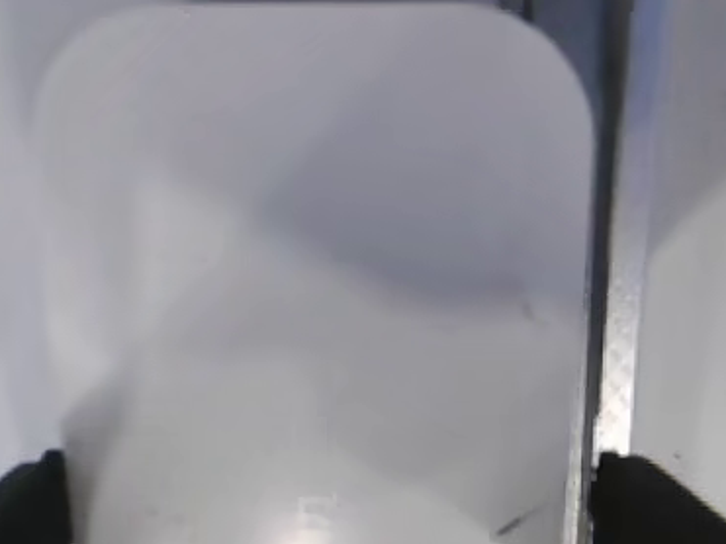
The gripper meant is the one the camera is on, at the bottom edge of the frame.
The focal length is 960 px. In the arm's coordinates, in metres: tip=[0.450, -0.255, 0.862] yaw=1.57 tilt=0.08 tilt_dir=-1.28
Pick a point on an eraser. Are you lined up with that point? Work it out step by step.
Eraser: pixel (316, 359)
Spot straight below the gripper: (327, 521)
Gap right in the image: about -0.001 m
Gap up in the image: about 0.021 m
Image right, in the arm's axes = (cos(yaw), sin(yaw)) = (cos(1.57), sin(1.57)) = (0.001, 1.000)
Image up, in the arm's axes = (-sin(yaw), cos(yaw)) = (-1.000, 0.001)
Move = gap right * image right + gap up * image up = -0.001 * (0.001, 1.000) + 0.021 * (-1.000, 0.001) = (-0.021, -0.001) m
Goal = tip + move = (0.450, -0.255) + (-0.021, -0.001) = (0.429, -0.256) m
Length of the move = sqrt((-0.021)^2 + (-0.001)^2) = 0.021 m
Lined up (within 0.02 m)? 0.021 >= 0.02, so no
